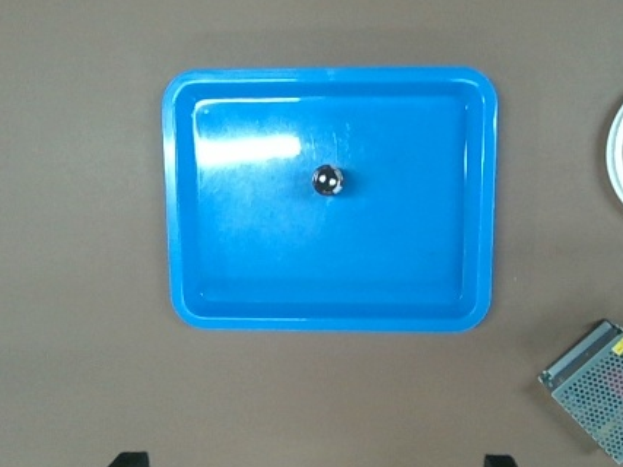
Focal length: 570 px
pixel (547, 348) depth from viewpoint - 59 centimeters
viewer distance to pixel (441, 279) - 60 centimeters
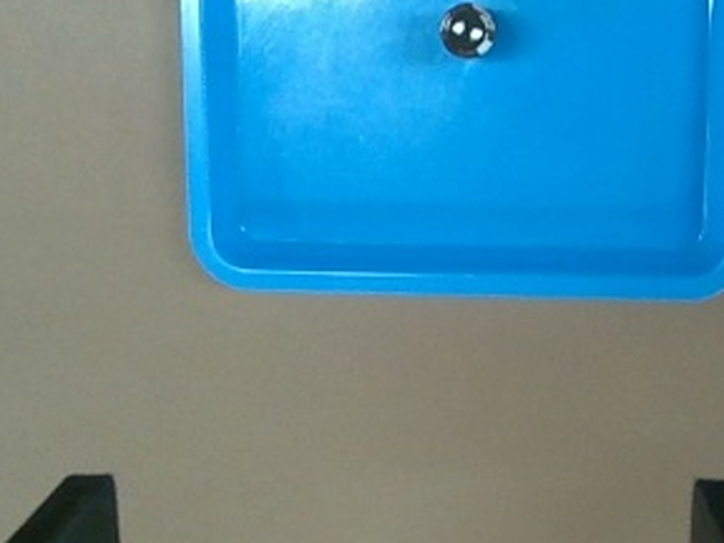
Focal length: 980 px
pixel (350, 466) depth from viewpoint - 65 centimeters
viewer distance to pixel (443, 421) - 63 centimeters
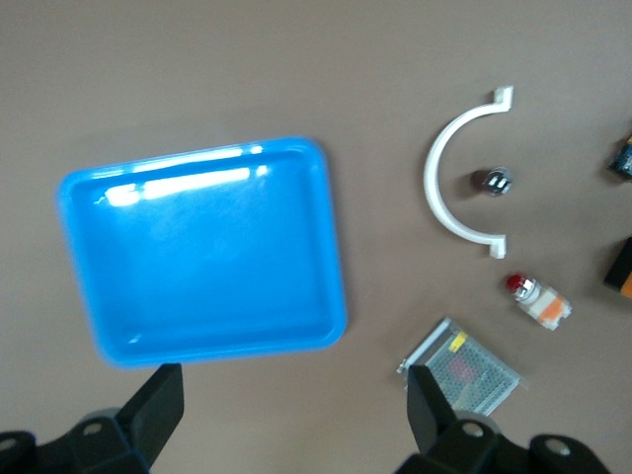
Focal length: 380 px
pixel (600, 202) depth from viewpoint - 47 centimeters
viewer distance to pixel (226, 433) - 56 centimeters
